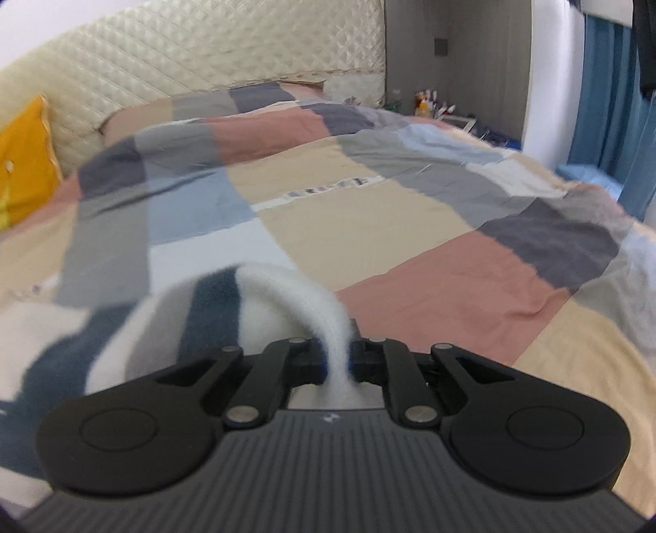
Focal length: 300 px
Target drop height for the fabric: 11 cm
How much farther into the scene does the cream quilted headboard at pixel (197, 53) lie than the patchwork quilt at pixel (368, 213)?
=> 30.6 cm
Point (198, 10) vs point (476, 167): is the first one nearer the camera?
=> No
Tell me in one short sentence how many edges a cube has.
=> A cube has twelve edges.
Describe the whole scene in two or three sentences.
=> A black gripper is in front of a bed covered with a patchwork-patterned bedspread in grey, beige, pink and blue, with a striped fuzzy fabric close to the gripper. Behind the bed is a cream quilted headboard, with a yellow cushion at the left. Blue curtains and a few small items on a surface are visible in the background at the right.
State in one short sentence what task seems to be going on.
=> The gripper seems to be handling a striped piece of fabric on a bed.
Camera distance of point (426, 320)?
=> 26.9 cm
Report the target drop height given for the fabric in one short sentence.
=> The target drop height for the fabric is 11 cm.
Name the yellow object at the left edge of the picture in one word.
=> Cushion
